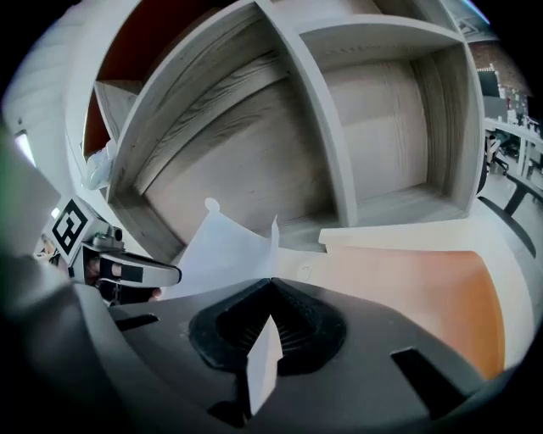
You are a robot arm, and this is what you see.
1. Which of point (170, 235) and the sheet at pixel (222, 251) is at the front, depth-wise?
The sheet at pixel (222, 251) is closer to the camera.
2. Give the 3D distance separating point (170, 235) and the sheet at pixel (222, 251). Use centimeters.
Roughly 44.0 cm.
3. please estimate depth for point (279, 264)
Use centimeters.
Close to 21.6 cm.
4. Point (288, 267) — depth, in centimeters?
20.3 cm or so.
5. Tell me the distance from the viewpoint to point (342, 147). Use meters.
Point (342, 147) sits about 0.098 m away.
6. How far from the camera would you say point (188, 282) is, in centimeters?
15.2 cm.
